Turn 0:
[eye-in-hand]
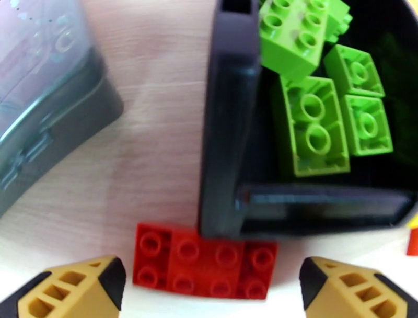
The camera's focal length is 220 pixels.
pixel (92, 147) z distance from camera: 10.9 centimetres.
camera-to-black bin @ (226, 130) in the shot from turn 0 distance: 4.5 centimetres.
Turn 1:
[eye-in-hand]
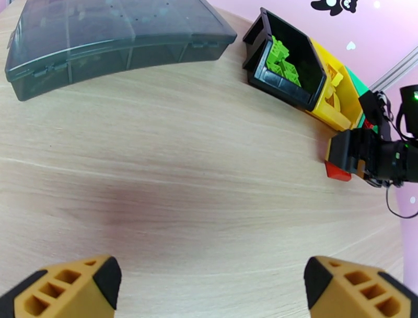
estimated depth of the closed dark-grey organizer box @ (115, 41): 18.0 centimetres.
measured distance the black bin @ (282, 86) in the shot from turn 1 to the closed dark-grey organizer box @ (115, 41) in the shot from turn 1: 22.7 centimetres.
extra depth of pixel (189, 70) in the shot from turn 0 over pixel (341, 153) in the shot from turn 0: 2.6 centimetres.
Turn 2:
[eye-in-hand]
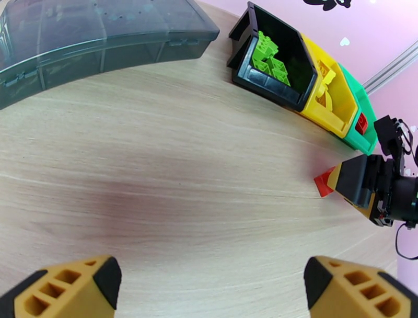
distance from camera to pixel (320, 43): 48.3 centimetres.
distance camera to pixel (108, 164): 18.7 centimetres.
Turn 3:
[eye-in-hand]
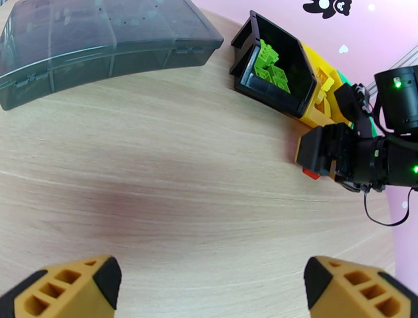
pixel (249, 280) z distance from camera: 20.8 centimetres.
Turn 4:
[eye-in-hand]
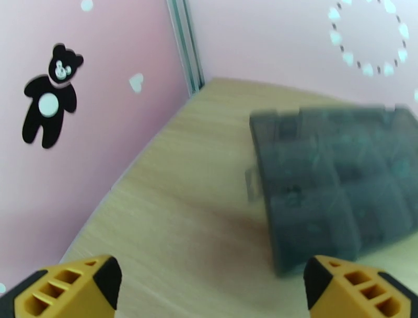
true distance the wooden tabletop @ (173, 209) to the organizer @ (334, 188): 18.7 centimetres.
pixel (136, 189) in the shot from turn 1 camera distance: 19.3 centimetres.
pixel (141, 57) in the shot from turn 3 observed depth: 21.8 centimetres.
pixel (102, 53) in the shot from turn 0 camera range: 11.7 centimetres.
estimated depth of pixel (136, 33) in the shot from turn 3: 19.9 centimetres.
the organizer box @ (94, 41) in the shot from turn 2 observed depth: 16.1 centimetres.
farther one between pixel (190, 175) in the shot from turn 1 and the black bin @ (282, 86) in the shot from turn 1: The black bin @ (282, 86) in the shot from turn 1.
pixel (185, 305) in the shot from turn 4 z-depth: 18.6 centimetres.
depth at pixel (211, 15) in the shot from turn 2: 36.8 centimetres.
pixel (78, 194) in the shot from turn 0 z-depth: 10.6 centimetres.
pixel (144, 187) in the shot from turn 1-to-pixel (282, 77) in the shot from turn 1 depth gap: 8.8 centimetres.
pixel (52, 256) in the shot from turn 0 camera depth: 9.9 centimetres.
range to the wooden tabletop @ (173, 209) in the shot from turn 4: 26.8 centimetres.
